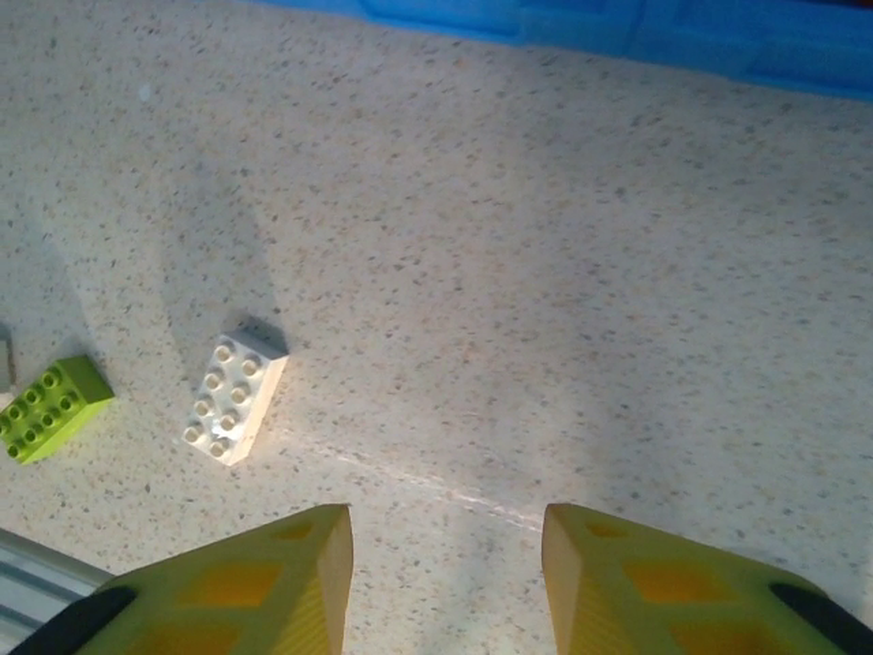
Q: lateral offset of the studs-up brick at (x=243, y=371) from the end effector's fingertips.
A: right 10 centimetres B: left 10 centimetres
B: left 10 centimetres
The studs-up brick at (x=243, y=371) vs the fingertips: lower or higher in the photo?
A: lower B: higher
B: higher
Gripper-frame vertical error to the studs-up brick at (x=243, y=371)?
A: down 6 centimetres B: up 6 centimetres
A: down 6 centimetres
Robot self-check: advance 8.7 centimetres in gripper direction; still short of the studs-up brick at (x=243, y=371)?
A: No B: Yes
B: Yes
